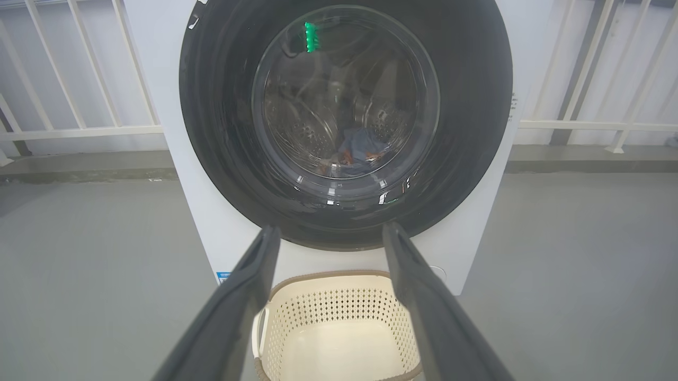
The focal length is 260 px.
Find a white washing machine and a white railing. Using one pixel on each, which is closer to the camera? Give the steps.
White washing machine: pixel (337, 103), depth: about 43.1 cm
White railing: pixel (99, 131), depth: about 103.2 cm
Compare the depths: 43.1 < 103.2
Closer: white washing machine
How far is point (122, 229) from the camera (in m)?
0.843
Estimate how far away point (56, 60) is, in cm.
89.8
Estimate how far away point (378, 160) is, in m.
0.474
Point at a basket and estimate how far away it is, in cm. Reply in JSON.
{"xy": [332, 334], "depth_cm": 56.9}
